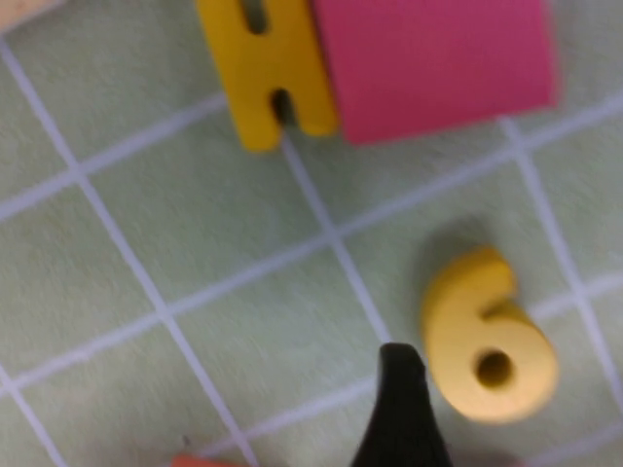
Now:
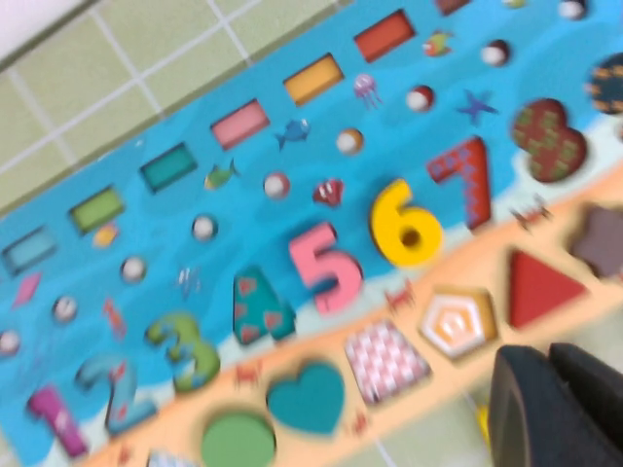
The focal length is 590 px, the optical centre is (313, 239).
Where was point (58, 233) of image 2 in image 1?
out of view
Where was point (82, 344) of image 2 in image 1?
out of view
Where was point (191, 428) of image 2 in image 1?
out of view
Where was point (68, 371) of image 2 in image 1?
out of view
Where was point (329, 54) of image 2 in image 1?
out of view
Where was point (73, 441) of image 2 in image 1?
out of view
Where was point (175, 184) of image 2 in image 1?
out of view
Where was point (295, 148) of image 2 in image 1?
out of view
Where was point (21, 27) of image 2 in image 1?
out of view
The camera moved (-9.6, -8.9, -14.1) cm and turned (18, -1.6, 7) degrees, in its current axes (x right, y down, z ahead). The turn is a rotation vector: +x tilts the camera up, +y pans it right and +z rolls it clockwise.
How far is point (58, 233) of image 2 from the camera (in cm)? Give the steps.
In image 1: out of view, so can't triangulate
Depth by eye ≈ 30.3 cm
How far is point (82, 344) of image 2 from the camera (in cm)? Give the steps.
In image 1: out of view, so can't triangulate
Depth by eye ≈ 30.1 cm
